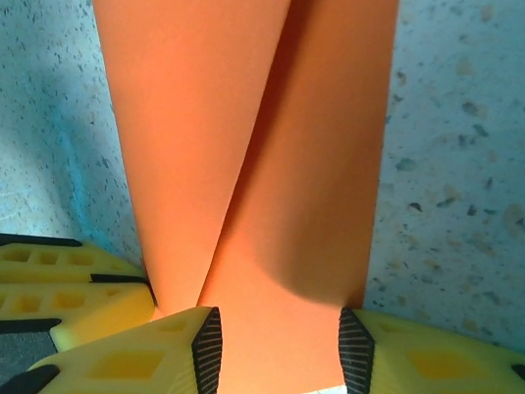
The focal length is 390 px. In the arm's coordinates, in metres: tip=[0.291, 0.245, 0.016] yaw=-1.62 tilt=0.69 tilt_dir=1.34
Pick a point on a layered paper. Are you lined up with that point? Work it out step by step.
Layered paper: pixel (256, 140)
Going straight down, the gripper lands at: (305, 306)
Error right in the image: about -0.013 m
Error up in the image: about 0.043 m
Image right, in the arm's axes = (cos(yaw), sin(yaw)) = (cos(-1.62), sin(-1.62)) = (-0.049, -0.999)
Image up, in the arm's axes = (-sin(yaw), cos(yaw)) = (0.999, -0.049)
Move = error right * image right + error up * image up = -0.013 * (-0.049, -0.999) + 0.043 * (0.999, -0.049) = (0.044, 0.011) m
New position = tip + move = (0.291, 0.245) + (0.044, 0.011) = (0.335, 0.256) m
Distance to move = sqrt(0.044^2 + 0.011^2) = 0.045 m
Lined up (within 0.02 m)? 0.045 >= 0.02, so no
